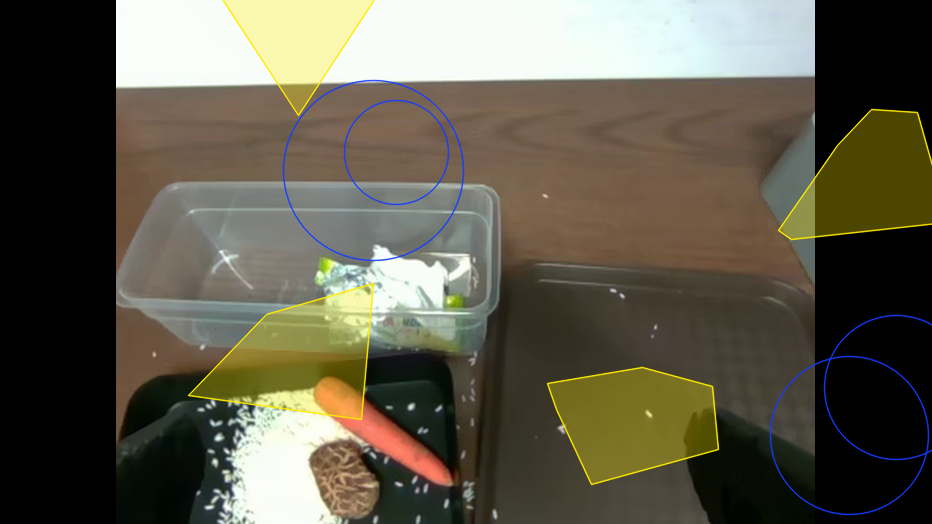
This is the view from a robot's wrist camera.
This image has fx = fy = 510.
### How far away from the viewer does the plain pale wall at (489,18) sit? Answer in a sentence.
Its depth is about 0.623 m.

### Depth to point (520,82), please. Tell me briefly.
Close to 0.688 m.

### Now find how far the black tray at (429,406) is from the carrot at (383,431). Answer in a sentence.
That's roughly 0.048 m.

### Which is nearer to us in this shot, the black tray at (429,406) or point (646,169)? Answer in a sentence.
Pretty sure it's the black tray at (429,406).

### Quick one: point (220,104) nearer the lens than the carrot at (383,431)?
no

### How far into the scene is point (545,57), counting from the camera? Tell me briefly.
Looks like 0.665 m.

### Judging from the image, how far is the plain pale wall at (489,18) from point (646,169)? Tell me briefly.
Just about 0.264 m.

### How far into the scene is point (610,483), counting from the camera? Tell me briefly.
0.408 m or so.

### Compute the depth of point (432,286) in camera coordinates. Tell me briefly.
Close to 0.480 m.

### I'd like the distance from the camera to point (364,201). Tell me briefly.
Around 0.475 m.

